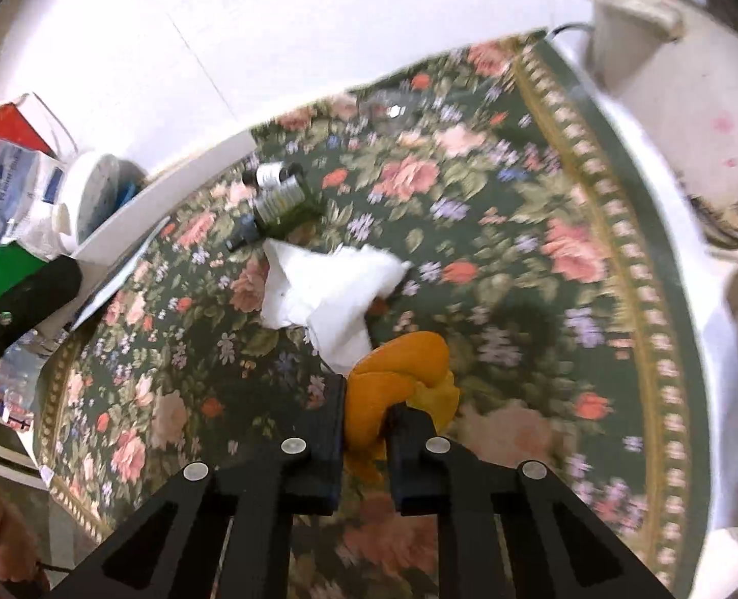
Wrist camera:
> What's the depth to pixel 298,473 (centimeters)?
Pixel 298,473 sits about 6.7 centimeters away.
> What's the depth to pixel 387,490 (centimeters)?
Roughly 14.5 centimeters.
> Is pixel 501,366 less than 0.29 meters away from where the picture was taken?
yes
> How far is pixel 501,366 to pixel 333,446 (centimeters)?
roughly 12.0 centimeters
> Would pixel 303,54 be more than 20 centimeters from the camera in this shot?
yes
